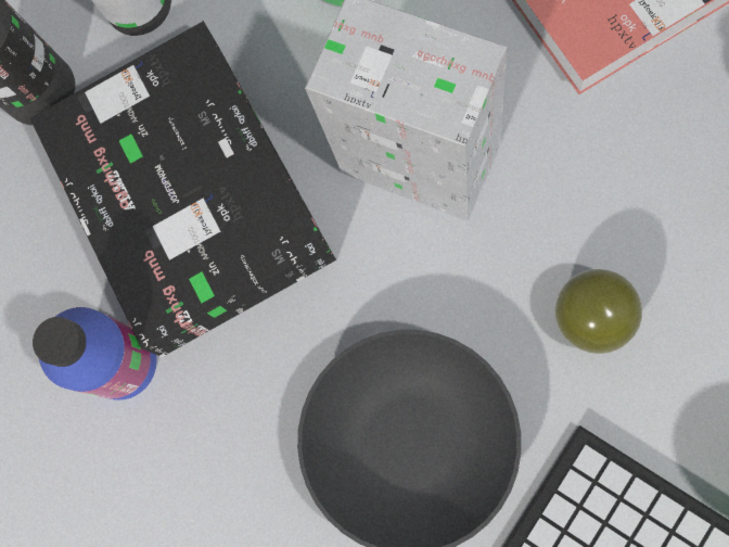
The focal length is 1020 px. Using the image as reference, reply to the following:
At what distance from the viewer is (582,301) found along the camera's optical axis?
26.22 inches

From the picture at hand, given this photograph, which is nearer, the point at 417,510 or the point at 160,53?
the point at 417,510

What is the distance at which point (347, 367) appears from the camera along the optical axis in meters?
0.699

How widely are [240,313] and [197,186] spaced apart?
9.7cm

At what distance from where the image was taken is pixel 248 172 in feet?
2.341

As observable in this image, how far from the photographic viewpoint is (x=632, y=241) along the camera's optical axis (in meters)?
0.724

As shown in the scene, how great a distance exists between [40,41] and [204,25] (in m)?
0.119

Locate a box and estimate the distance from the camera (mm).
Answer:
[410,104], 583 mm

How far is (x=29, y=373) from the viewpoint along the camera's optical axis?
2.468ft

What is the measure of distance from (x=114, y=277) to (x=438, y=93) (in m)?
0.271

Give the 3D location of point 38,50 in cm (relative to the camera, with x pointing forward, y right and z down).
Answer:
(72.7, -23.3, -16.0)

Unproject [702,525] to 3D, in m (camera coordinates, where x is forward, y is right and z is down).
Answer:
(0.665, 0.218, 0.163)

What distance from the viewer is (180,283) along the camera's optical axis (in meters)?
0.703

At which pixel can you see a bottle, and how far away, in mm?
(93,354), 648 mm

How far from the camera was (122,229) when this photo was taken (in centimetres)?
71.5

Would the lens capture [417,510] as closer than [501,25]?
Yes

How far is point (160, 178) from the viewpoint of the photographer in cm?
72.0

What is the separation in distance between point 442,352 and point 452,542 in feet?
0.409
